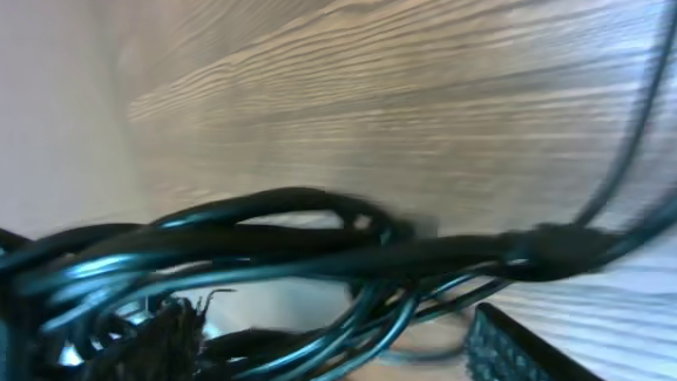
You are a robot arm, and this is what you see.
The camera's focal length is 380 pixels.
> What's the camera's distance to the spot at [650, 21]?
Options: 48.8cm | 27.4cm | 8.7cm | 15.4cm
15.4cm
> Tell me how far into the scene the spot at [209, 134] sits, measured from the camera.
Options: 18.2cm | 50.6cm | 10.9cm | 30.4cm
50.6cm
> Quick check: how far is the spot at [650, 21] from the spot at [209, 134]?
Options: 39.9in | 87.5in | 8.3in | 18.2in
18.2in
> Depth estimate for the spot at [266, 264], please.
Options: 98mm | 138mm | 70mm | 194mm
98mm
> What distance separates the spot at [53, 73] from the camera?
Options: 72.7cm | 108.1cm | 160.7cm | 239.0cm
72.7cm
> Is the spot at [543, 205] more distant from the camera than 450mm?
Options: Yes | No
No
